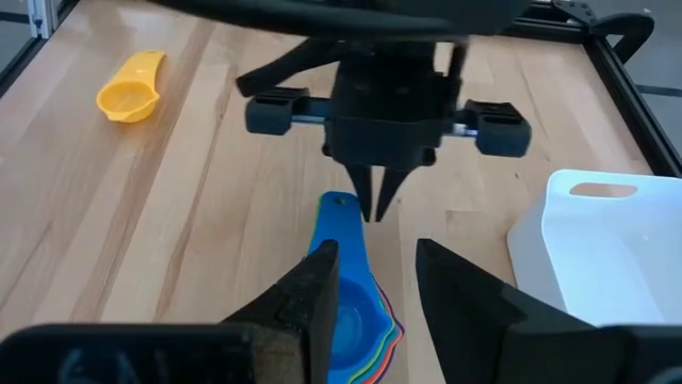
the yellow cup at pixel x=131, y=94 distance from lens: 14 in
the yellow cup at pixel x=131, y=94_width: 2 in
